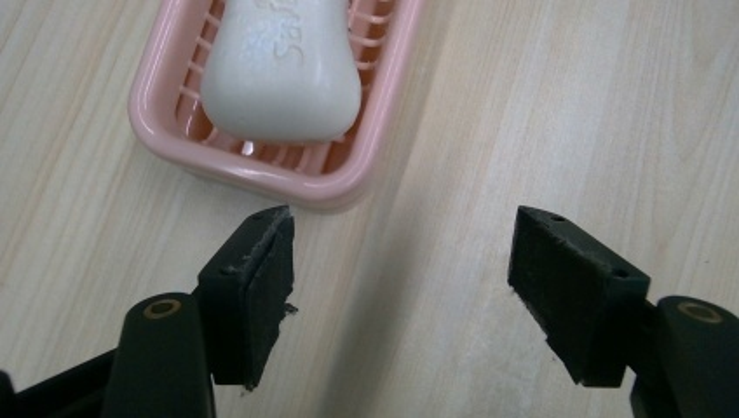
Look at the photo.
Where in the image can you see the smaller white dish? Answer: I can't tell, because I don't see any smaller white dish.
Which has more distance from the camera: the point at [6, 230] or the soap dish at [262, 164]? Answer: The point at [6, 230]
